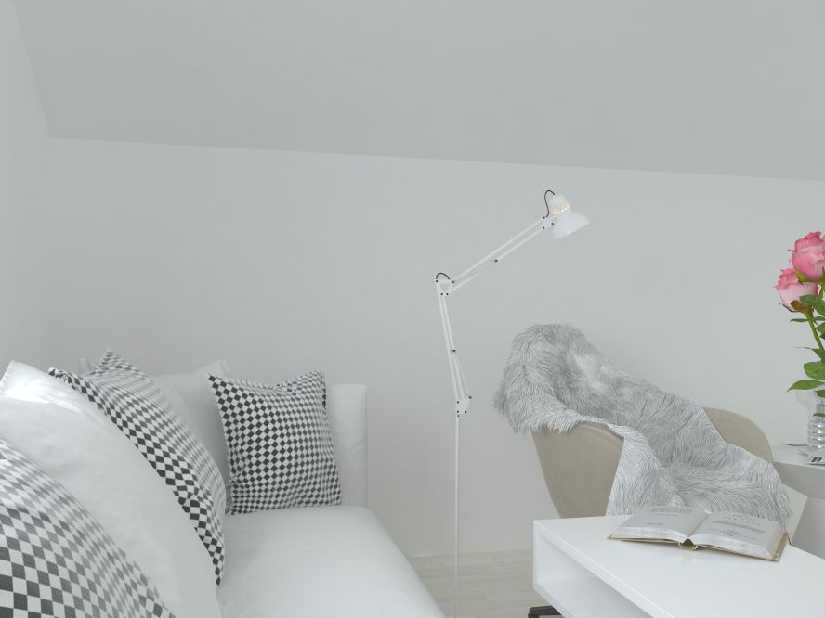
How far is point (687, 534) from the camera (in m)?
1.753
